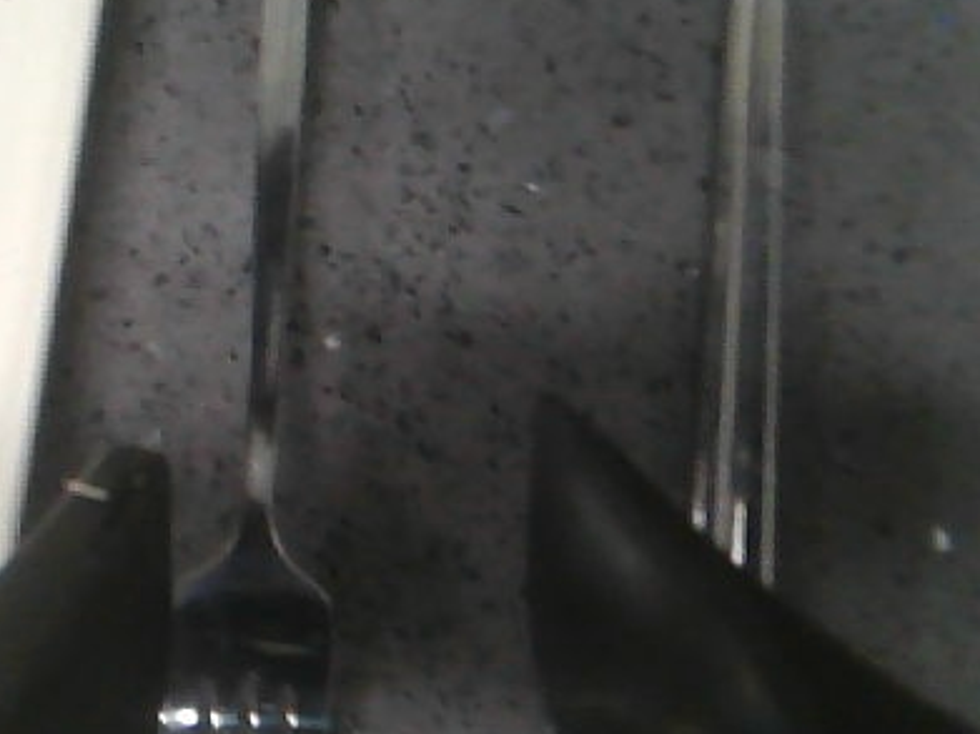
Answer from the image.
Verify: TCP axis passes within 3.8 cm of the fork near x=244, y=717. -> no
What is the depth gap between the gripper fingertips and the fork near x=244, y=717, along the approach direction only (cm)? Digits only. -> 4.3
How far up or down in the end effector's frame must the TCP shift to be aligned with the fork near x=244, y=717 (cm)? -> down 6.2
